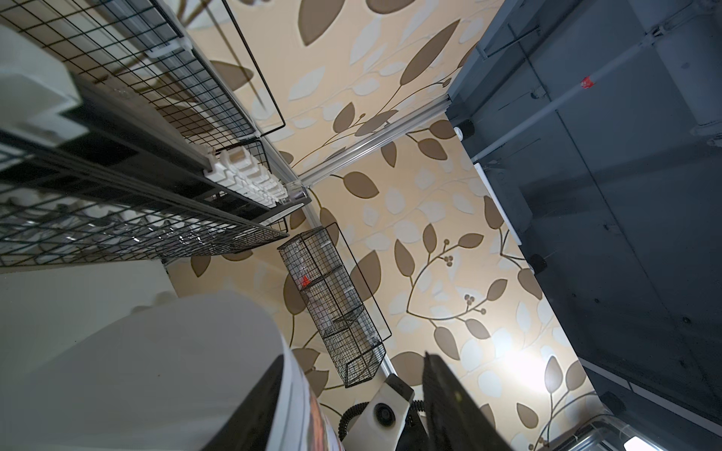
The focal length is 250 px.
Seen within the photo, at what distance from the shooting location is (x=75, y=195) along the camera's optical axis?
0.11 m

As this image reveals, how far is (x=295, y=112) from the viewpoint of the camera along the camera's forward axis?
453mm

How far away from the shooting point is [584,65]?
7.367ft

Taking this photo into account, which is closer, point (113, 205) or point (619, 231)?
point (113, 205)

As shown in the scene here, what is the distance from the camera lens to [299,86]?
0.40 meters

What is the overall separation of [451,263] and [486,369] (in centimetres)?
31.7

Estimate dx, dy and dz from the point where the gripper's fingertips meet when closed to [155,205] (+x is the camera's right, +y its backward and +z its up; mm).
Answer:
(-127, -61, 62)

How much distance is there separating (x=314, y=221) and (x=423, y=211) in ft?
1.11

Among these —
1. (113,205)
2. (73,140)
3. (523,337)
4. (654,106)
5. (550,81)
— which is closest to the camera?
(73,140)

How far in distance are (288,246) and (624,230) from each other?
3452mm

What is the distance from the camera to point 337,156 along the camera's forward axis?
29.97 inches

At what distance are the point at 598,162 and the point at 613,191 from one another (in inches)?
12.25

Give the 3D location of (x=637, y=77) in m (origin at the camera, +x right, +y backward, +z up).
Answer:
(2.198, -1.990, 1.097)

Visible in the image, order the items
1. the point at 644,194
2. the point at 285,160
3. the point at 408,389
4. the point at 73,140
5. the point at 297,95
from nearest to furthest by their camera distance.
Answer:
the point at 73,140, the point at 408,389, the point at 297,95, the point at 285,160, the point at 644,194

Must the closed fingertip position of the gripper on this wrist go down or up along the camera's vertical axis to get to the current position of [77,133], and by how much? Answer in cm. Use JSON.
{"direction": "up", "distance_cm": 7.9}

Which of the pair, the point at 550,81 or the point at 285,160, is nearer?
the point at 285,160

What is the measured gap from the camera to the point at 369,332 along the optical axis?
0.72 m

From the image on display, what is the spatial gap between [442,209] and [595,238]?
314.7cm

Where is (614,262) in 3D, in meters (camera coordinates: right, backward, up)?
(2.796, -2.765, -0.386)

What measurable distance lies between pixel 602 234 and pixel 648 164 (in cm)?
84.4

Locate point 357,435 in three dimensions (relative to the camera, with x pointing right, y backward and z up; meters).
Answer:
(-0.003, -0.258, -0.202)

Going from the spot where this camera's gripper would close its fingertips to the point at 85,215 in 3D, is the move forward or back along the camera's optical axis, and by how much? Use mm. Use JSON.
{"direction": "forward", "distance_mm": 35}

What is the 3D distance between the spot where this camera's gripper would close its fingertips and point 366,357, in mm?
659

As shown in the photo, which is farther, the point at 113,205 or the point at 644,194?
the point at 644,194

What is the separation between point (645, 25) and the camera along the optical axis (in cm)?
113.2

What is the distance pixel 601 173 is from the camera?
251.4 centimetres

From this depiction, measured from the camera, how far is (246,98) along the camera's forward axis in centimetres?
35.7
